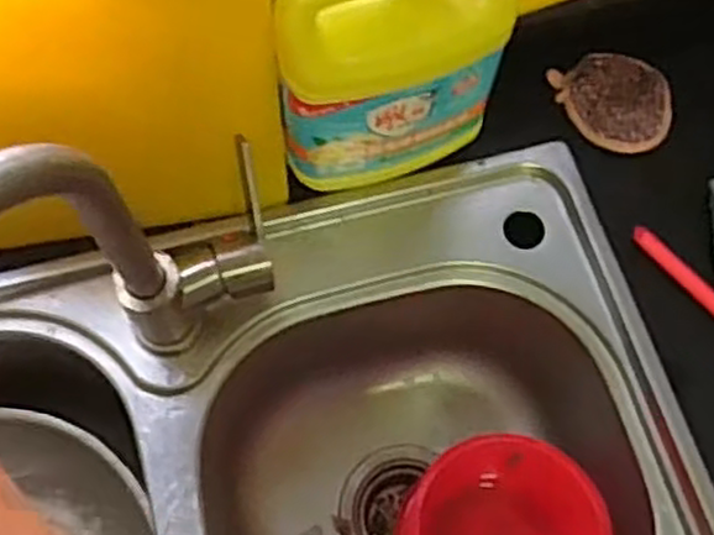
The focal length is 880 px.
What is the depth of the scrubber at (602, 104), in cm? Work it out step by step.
Opposite edges: (554, 97), (672, 97)
Actual span ~ 9.5 cm
Span in the image = 672 - 554 = 118 px
Distance = focal length * actual span / span in the image = 880 * 9.5 / 118 = 70.8 cm
